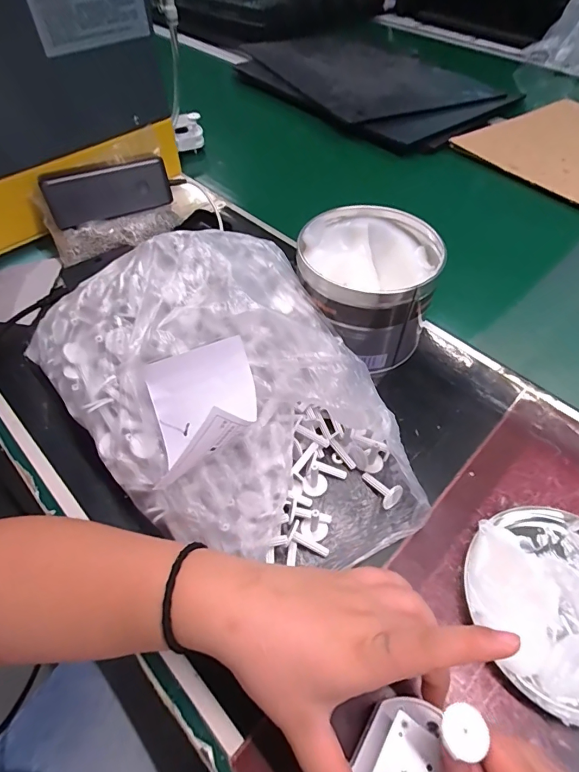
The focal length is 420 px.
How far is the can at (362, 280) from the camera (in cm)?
40.4
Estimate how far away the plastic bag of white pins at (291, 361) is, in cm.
31.6
